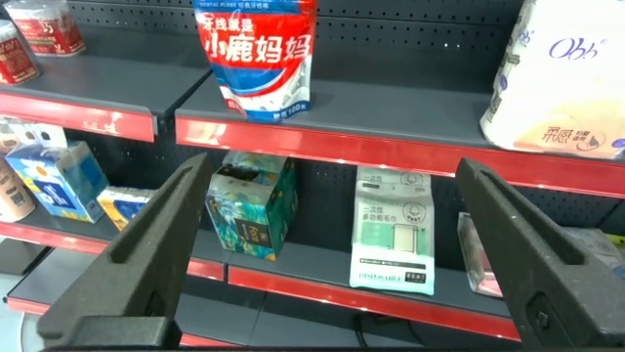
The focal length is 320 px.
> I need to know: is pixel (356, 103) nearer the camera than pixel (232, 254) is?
Yep
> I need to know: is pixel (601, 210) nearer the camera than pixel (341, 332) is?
Yep
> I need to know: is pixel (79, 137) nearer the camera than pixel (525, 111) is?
Nope
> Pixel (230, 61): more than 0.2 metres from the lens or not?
Yep
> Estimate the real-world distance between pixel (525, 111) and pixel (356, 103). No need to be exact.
About 0.20 metres
